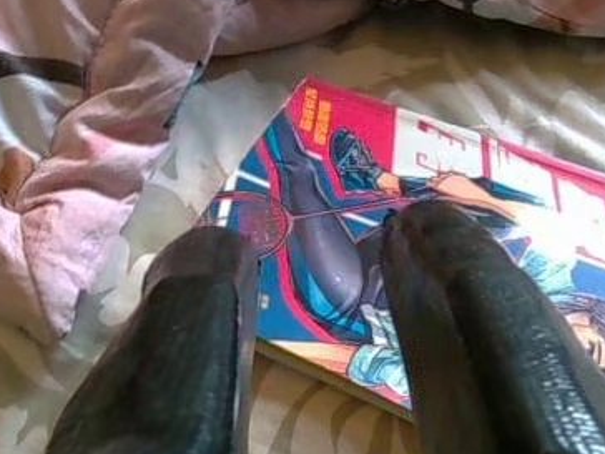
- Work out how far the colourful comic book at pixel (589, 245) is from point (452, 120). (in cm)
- ~9.8 cm
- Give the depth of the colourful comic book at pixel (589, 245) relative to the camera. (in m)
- ~0.294 m
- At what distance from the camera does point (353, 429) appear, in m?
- ~0.242 m
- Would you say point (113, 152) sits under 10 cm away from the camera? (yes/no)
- No
